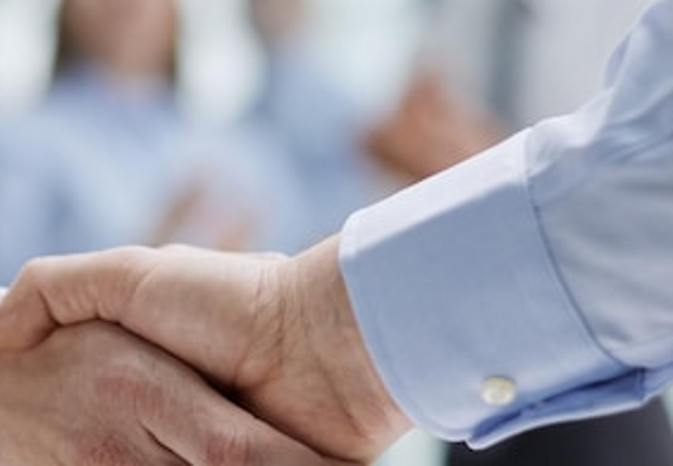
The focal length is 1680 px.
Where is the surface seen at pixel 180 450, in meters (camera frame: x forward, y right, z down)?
(1.24, -0.12, 0.16)

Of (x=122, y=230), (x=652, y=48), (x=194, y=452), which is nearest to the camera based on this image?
(x=652, y=48)

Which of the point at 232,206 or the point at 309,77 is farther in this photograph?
the point at 309,77

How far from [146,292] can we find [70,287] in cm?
6

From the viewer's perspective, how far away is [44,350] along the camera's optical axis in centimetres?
128

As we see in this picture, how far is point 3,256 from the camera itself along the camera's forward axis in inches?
117

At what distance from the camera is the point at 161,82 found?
3.23m

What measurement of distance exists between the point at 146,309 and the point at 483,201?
318mm

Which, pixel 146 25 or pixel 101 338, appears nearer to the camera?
pixel 101 338

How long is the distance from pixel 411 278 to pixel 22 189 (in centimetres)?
205

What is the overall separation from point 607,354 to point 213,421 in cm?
32

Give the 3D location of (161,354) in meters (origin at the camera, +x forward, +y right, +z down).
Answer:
(1.27, -0.13, 0.09)

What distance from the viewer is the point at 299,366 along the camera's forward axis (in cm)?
122

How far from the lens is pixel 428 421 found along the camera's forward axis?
3.73 feet

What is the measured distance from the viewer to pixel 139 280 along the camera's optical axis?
1280mm

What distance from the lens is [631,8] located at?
253 cm

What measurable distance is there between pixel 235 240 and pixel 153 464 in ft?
6.51

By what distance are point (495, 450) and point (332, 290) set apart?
1.23 metres

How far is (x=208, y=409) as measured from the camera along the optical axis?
1226 millimetres

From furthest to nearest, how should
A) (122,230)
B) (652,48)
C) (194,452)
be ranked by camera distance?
(122,230) → (194,452) → (652,48)

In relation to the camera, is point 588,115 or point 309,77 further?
point 309,77

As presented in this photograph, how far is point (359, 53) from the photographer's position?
5082 mm

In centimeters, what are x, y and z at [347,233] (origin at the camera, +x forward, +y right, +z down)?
(115, 1, 0)
